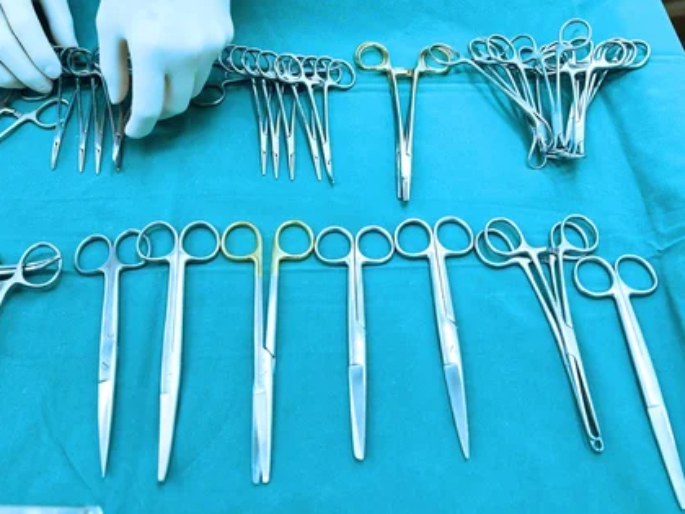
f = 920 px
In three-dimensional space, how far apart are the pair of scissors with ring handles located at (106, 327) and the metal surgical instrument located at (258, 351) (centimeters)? 10.4 centimeters.
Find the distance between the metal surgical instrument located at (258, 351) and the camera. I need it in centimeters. 61.3 centimeters.
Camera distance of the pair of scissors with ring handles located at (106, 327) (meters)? 0.625 meters.
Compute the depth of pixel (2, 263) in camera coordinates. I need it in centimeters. 66.6 centimeters.
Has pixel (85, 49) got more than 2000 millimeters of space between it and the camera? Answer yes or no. No.
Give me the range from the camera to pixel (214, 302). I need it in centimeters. 64.6 centimeters.
